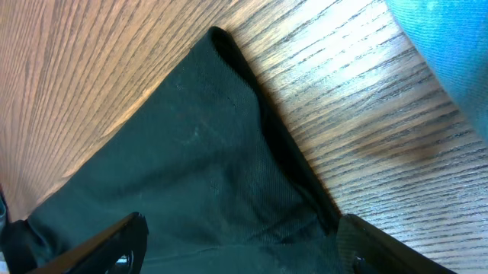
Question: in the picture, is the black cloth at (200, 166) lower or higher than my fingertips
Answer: higher

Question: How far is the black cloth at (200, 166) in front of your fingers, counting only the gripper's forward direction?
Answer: 0.065 m

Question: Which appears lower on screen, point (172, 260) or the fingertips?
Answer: point (172, 260)

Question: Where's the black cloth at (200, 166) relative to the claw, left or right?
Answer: left

